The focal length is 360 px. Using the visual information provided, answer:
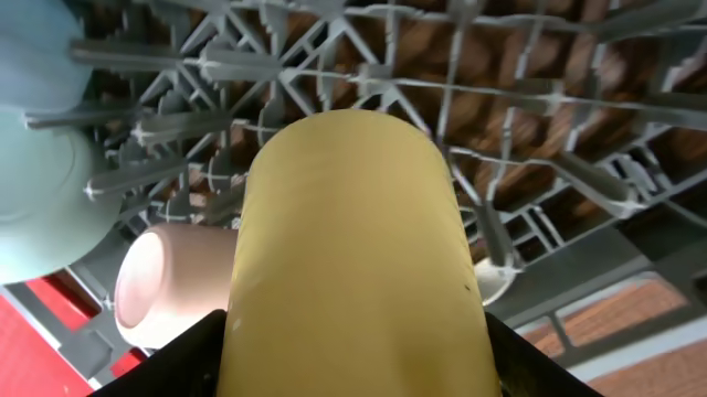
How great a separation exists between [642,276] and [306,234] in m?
0.182

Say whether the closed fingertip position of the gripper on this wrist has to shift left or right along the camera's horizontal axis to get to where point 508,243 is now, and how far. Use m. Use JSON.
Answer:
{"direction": "right", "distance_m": 0.080}

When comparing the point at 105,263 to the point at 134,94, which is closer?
the point at 134,94

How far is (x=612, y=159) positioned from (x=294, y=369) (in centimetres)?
22.4

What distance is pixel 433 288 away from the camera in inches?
2.97

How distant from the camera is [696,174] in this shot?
0.199 meters

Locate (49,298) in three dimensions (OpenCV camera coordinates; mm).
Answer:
(-313, 105, 368)

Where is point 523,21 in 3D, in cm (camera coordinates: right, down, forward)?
(9.7, -9.9, 19.9)

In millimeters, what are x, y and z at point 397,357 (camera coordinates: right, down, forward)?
(8, 29, 64)

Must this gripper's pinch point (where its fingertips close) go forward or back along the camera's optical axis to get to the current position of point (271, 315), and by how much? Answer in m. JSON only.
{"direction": "back", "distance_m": 0.024}

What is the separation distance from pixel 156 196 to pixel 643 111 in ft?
1.099

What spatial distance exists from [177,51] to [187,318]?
0.591ft

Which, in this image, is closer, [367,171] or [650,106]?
[367,171]

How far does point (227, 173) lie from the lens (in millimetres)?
253

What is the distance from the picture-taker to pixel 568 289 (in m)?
0.194

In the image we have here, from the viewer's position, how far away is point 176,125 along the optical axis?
7.80 inches

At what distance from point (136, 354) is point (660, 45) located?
0.390m

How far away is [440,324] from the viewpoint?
71 mm

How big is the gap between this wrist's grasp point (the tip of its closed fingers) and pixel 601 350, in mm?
122

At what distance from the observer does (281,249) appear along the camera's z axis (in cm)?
7.8

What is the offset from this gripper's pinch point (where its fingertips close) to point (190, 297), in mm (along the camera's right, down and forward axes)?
(-69, 8, 59)

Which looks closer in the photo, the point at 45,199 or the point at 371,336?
the point at 371,336

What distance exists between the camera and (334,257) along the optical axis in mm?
74

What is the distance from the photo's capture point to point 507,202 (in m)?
0.233

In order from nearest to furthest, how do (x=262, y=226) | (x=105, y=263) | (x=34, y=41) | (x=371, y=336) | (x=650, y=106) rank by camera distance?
(x=371, y=336)
(x=262, y=226)
(x=34, y=41)
(x=650, y=106)
(x=105, y=263)

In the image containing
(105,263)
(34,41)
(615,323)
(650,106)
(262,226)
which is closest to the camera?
(262,226)

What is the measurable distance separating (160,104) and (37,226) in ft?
0.350
